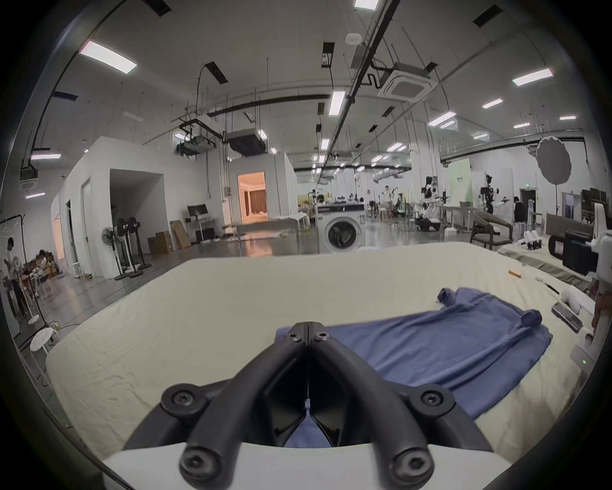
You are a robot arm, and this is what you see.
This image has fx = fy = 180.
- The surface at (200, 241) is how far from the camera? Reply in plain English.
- The surface at (200, 241) appears at a camera distance of 17.6 feet.
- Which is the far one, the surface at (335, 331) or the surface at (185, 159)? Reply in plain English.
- Comparing how far the surface at (335, 331) and the surface at (185, 159) are from the camera, the farther is the surface at (185, 159).
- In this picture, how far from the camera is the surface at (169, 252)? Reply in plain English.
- Along the camera's viewing axis, the surface at (169, 252) is 14.0 feet out.
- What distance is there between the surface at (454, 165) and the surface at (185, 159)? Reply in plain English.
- The surface at (454, 165) and the surface at (185, 159) sit about 29.3 feet from each other.
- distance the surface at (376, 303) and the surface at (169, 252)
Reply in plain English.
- The distance from the surface at (376, 303) to the surface at (169, 252) is 18.5 feet.
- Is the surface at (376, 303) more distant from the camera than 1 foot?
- Yes
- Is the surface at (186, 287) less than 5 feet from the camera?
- Yes
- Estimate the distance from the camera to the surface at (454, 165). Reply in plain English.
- The surface at (454, 165) lies at roughly 13.4 feet from the camera.
